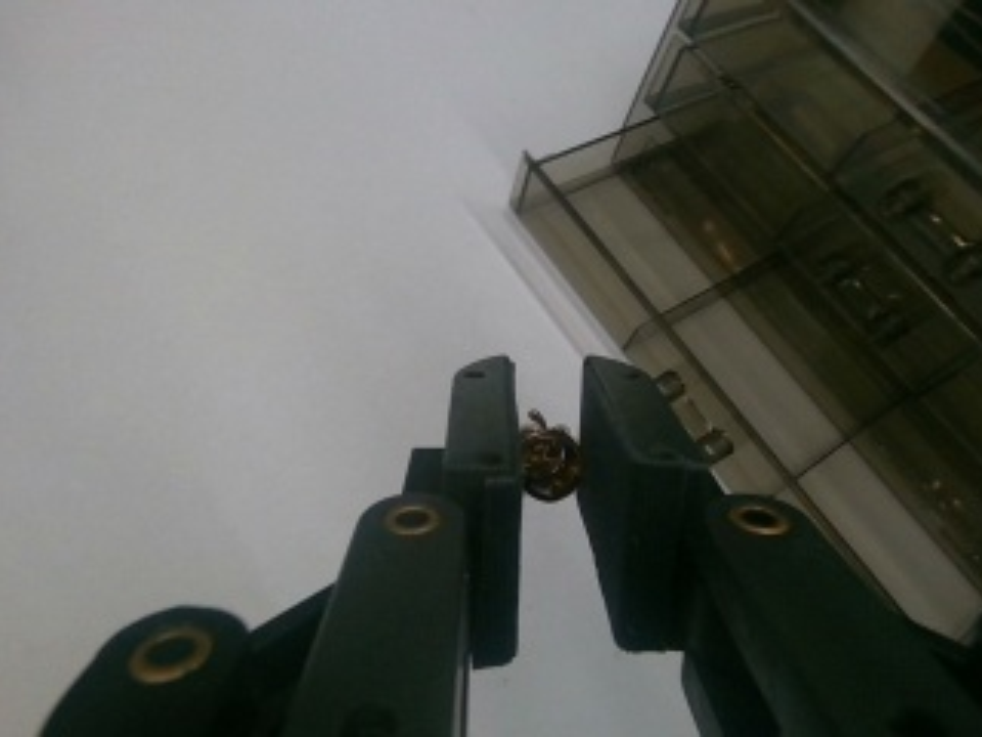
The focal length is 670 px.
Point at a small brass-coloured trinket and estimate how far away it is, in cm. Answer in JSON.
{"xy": [547, 459], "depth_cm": 9.3}
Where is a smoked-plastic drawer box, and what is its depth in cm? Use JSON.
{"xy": [882, 290], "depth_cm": 21.3}
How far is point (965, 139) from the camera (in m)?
0.178
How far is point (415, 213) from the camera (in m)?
0.269
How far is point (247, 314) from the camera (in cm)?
23.7
